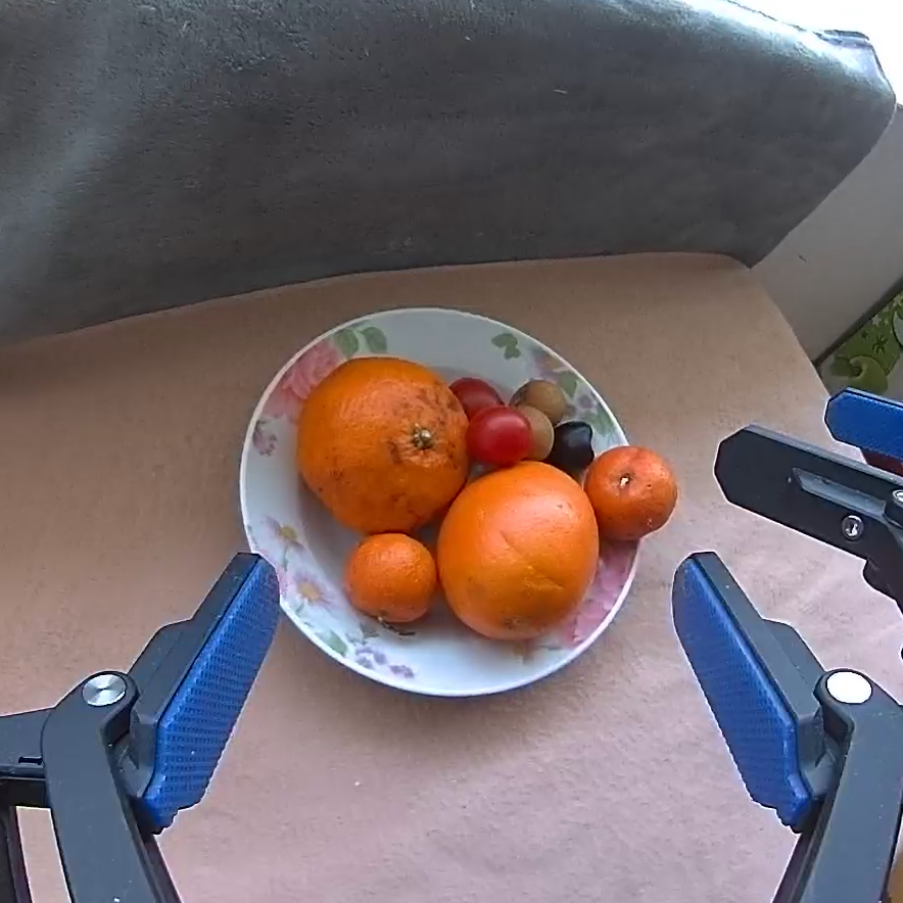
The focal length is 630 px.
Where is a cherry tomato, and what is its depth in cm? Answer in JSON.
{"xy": [496, 436], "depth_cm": 25.2}
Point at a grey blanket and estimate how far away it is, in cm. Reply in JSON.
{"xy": [212, 108], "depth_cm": 19.8}
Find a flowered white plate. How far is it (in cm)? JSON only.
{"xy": [439, 658], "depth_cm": 22.7}
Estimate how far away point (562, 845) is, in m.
0.215
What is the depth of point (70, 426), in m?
0.249
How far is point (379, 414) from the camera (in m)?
0.233
